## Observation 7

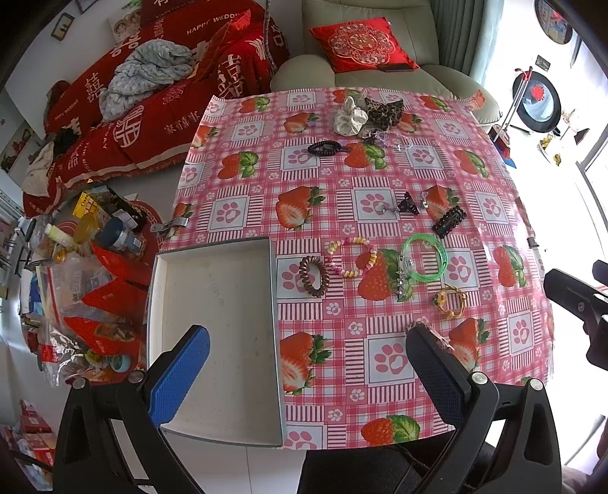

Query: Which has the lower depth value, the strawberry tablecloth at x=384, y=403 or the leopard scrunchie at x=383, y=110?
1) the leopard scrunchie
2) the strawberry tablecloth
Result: 2)
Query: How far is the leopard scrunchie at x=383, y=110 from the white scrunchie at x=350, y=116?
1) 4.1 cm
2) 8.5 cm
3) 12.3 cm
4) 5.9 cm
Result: 2)
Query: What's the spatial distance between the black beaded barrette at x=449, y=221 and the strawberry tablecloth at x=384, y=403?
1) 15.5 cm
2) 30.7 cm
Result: 2)
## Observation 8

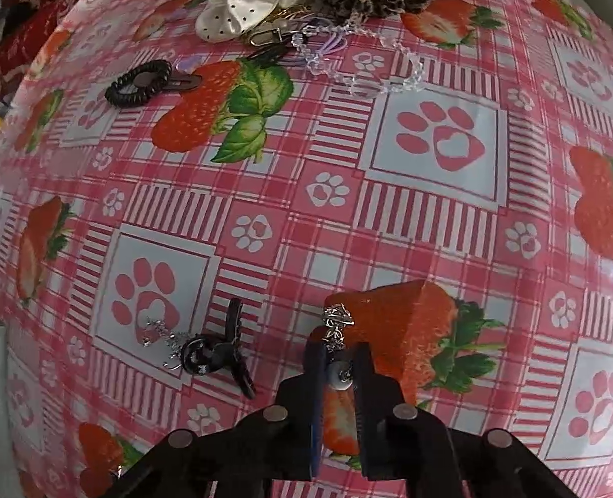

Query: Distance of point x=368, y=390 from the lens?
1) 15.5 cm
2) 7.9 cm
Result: 2)
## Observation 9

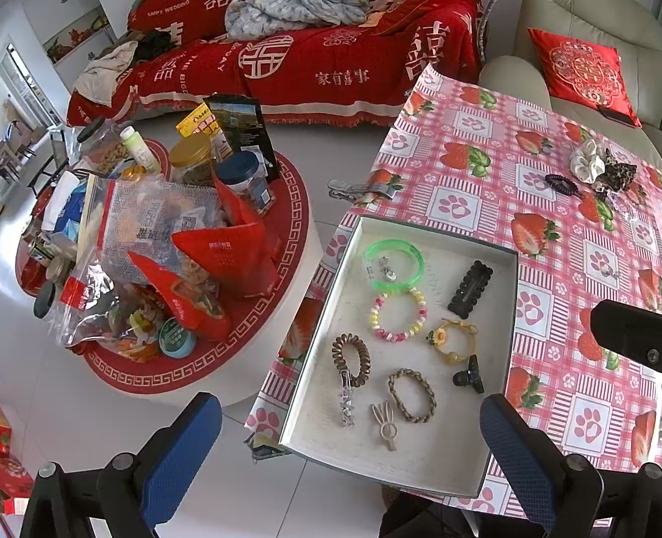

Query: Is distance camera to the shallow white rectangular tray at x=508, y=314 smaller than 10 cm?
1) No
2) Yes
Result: 1)
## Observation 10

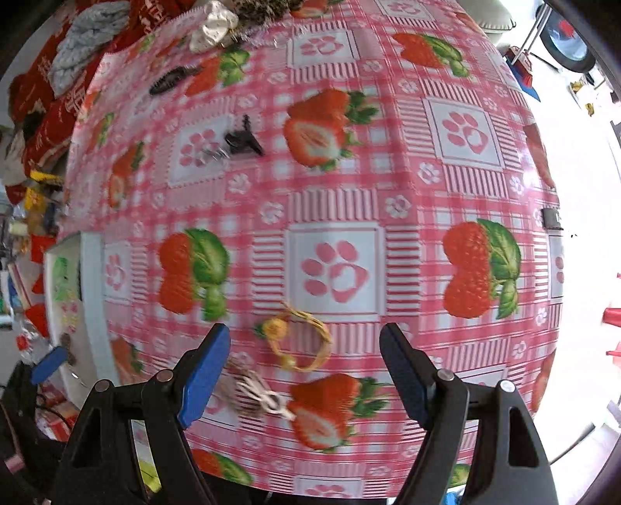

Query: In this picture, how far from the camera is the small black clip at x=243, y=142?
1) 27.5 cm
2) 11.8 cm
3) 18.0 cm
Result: 3)
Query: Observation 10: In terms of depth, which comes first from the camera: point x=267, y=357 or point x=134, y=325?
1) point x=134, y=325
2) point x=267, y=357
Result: 2)
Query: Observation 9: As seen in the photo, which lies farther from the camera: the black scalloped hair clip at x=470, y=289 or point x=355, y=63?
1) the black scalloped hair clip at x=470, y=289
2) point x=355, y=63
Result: 2)
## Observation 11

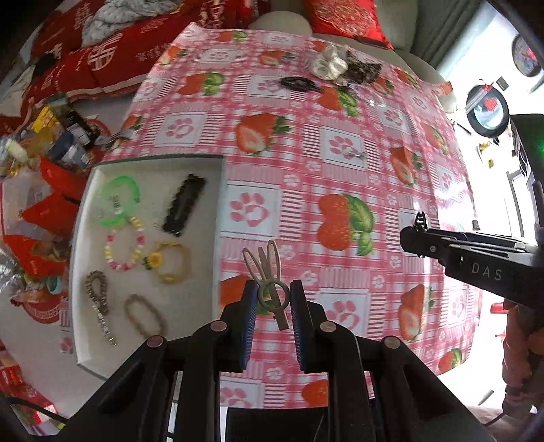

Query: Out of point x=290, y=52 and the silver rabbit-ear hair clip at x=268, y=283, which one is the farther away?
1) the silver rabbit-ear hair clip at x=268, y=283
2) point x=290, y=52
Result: 2)
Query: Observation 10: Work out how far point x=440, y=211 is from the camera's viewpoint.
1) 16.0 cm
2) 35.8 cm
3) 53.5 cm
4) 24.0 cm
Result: 1)
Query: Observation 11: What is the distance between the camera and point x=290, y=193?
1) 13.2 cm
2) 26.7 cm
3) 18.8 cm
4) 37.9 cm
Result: 2)
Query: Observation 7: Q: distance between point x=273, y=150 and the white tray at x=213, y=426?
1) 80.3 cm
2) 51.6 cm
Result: 2)
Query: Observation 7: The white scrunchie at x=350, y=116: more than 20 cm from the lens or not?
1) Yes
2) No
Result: 1)
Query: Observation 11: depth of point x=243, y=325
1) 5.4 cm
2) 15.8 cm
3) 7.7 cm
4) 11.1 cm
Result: 3)
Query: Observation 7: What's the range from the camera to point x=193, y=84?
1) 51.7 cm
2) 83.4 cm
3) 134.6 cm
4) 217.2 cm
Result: 2)
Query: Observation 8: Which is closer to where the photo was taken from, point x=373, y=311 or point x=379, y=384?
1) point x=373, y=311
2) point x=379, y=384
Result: 2)
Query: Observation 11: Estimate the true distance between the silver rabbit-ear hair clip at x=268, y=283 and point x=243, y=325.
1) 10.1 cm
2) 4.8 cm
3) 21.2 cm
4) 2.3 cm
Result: 2)
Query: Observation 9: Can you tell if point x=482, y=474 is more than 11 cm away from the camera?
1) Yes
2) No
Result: 1)
